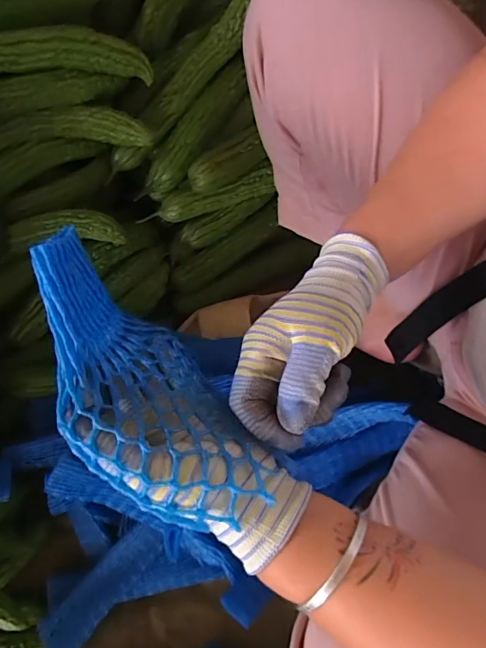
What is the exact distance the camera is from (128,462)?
0.754ft

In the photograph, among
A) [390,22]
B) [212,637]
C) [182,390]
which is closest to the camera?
[182,390]

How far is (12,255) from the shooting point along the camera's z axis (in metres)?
0.546

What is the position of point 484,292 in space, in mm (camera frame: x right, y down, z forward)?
(184, -23, 361)

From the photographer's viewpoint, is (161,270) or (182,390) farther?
(161,270)

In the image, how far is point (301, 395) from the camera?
255 mm

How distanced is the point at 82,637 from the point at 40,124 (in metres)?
0.627

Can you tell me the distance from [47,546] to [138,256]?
41.2 centimetres

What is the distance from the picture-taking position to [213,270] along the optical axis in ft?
2.067

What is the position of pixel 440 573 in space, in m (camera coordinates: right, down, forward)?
(0.109, 0.141, 0.250)

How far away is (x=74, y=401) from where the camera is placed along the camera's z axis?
240 millimetres

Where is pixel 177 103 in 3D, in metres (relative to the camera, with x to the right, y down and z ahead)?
(-0.085, -0.268, 0.543)

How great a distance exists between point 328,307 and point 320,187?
0.219 m

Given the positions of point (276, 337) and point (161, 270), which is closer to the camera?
point (276, 337)

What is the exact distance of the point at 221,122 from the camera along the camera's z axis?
21.79 inches

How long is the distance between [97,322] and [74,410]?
0.217 ft

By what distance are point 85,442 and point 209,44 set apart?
1.648 feet

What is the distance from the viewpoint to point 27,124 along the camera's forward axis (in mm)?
509

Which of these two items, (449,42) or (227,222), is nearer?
(449,42)

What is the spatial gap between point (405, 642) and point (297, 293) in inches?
7.75

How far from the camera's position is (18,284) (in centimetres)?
56.6

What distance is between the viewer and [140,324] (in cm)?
31.4

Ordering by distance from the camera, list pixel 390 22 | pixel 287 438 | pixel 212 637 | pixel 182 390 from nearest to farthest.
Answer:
pixel 287 438 < pixel 182 390 < pixel 390 22 < pixel 212 637
